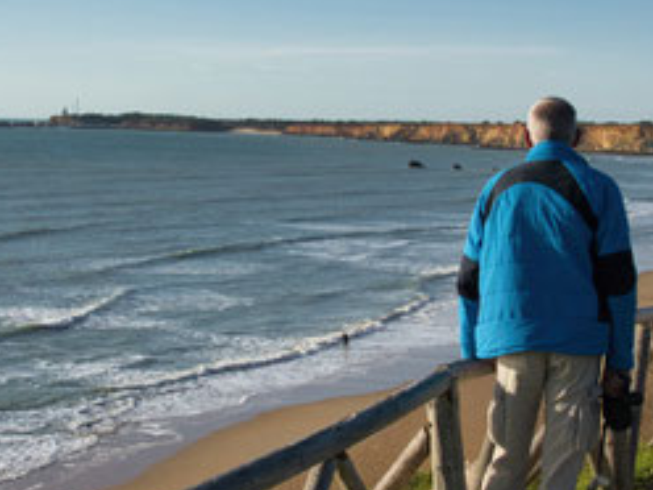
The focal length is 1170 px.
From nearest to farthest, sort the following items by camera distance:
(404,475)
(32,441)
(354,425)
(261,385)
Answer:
(354,425), (404,475), (32,441), (261,385)

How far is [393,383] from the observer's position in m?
17.8

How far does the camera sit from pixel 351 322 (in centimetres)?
2384

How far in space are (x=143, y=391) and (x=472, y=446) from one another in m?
5.92

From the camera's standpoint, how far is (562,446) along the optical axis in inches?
178

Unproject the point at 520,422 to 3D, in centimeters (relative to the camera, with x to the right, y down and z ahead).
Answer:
(75, 69, 452)

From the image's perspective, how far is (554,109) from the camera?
454 centimetres

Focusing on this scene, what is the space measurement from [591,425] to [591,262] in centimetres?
64

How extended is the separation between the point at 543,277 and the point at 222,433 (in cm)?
1095

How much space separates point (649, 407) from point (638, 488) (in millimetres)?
7465

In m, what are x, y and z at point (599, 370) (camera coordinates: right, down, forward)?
(1.06, 0.49, 4.59)

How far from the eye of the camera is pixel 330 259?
115 ft

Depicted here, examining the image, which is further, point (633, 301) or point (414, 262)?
point (414, 262)

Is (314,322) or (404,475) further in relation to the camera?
(314,322)

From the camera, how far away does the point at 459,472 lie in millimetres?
4753

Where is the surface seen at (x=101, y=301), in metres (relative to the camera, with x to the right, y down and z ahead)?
(-4.99, 1.26, 25.63)

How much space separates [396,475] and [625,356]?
117cm

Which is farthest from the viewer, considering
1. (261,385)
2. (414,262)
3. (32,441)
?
(414,262)

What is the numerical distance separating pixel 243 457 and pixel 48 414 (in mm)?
3473

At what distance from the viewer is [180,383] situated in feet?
58.5

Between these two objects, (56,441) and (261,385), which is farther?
(261,385)

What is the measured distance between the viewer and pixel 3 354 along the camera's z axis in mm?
19738

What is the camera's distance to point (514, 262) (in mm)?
4466
